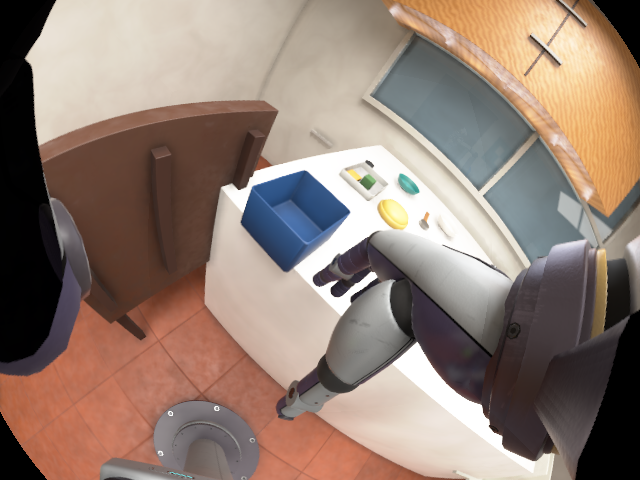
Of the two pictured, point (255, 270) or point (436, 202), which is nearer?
point (255, 270)

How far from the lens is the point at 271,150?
214.2 cm

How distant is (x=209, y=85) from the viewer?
136.9cm

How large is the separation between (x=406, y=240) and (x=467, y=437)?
2.861ft

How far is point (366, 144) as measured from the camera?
1.587m

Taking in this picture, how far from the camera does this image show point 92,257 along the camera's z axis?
0.271 meters

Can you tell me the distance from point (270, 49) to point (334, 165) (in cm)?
167.2

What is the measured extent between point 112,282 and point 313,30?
219.0cm

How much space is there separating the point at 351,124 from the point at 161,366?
206.1 centimetres

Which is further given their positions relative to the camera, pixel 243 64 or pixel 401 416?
pixel 243 64

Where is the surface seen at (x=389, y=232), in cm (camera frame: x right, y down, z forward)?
(3.9, -0.4, 11.7)

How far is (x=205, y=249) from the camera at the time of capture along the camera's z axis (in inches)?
26.39

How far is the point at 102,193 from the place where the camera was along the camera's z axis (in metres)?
0.227

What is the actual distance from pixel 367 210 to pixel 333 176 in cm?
18.1

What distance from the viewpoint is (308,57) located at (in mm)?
1451

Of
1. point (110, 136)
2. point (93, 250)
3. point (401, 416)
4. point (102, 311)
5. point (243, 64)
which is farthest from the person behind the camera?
point (243, 64)

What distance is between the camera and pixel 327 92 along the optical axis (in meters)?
1.541

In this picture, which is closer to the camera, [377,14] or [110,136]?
[110,136]

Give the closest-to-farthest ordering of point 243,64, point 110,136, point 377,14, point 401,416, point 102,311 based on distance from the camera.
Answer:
point 110,136 < point 102,311 < point 401,416 < point 377,14 < point 243,64

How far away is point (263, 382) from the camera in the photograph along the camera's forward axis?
1.007 metres

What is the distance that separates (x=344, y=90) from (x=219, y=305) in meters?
1.732

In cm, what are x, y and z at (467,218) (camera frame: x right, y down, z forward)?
(110.0, -16.0, 137.3)

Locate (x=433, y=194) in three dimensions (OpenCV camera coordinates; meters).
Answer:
(0.786, -0.315, 1.355)
